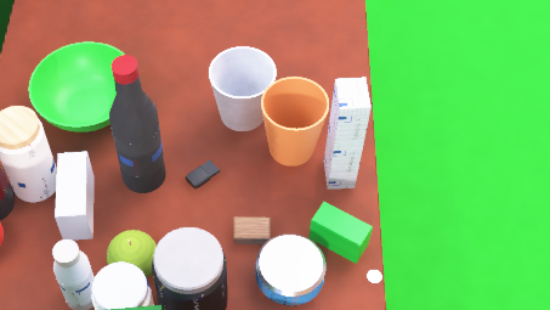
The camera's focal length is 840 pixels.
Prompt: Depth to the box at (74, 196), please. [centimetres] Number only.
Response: 104

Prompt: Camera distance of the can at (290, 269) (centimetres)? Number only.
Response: 103

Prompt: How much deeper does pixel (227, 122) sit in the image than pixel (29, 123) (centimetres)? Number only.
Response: 16

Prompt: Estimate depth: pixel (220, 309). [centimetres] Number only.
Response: 100

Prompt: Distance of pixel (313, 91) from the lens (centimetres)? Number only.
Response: 111

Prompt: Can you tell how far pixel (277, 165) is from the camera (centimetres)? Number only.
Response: 115

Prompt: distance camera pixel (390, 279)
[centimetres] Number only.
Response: 178

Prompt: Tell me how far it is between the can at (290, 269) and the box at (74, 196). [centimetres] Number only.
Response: 28

